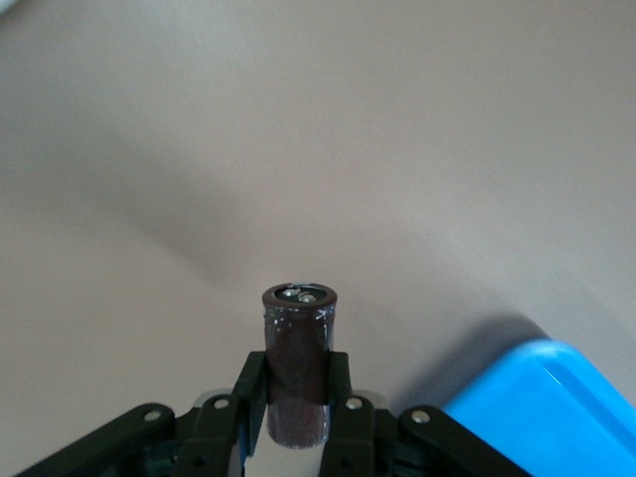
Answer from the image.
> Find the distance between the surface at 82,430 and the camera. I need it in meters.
Roughly 0.296 meters from the viewpoint.
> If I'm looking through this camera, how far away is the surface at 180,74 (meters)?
The depth is 0.237 meters.
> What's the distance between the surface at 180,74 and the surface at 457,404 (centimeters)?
28.9 centimeters
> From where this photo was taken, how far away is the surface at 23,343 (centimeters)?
Depth: 27.6 centimeters.
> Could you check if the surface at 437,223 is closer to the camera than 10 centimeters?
Nope.
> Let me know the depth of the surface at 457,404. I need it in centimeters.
Looks like 27.2 centimeters.
